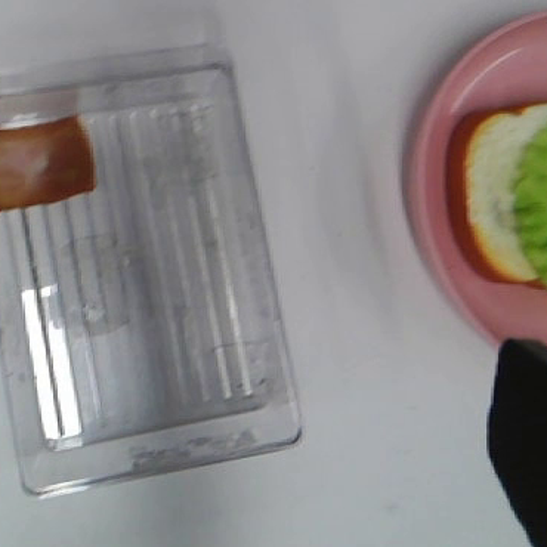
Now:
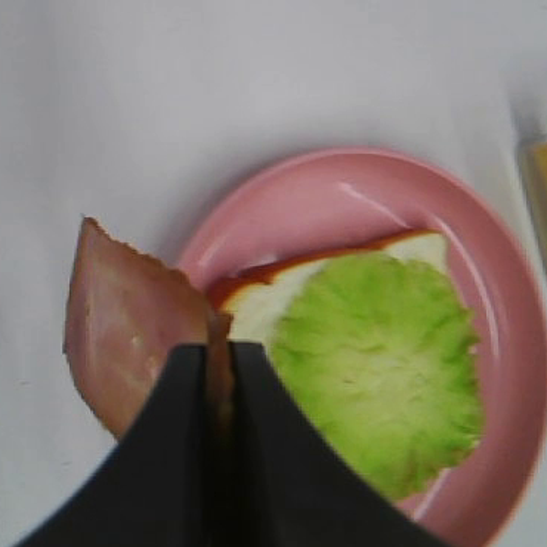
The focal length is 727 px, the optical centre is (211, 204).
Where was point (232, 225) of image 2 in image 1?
[489, 67]
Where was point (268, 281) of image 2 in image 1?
[518, 113]
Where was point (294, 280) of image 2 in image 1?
[542, 115]
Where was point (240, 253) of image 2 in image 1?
[492, 93]
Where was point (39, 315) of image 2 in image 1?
[323, 124]
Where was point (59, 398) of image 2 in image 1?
[334, 190]
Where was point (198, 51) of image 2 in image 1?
out of view
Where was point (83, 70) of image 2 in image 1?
out of view
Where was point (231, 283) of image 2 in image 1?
[484, 113]
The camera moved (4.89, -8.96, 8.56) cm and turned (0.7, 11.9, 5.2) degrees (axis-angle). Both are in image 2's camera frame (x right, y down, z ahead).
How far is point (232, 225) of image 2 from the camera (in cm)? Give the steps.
Same point in image 1: (489, 67)
Lens distortion: small
With the camera's turn undone = (489, 67) rotated by (-0.7, -11.9, -5.2) degrees = (314, 67)
Parallax in y = 67 - 225 = -158 px
Pixels from centre = 67 - 204 = -137 px
Depth = (focal length × move down - pixels from centre × move ahead) / parallax = (727 × (-8.96) - (-137) × 8.56) / (-158) = (-6513.92 - (-1172.72)) / (-158) = -5341.2 / (-158) = 33.8 cm
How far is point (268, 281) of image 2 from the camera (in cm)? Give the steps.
Same point in image 1: (518, 113)
Lens distortion: small
With the camera's turn undone = (518, 113) rotated by (-0.7, -11.9, -5.2) degrees = (344, 108)
Parallax in y = 108 - 281 = -173 px
Pixels from centre = 108 - 204 = -96 px
Depth = (focal length × move down - pixels from centre × move ahead) / parallax = (727 × (-8.96) - (-96) × 8.56) / (-173) = (-6513.92 - (-821.76)) / (-173) = -5692.16 / (-173) = 32.9 cm
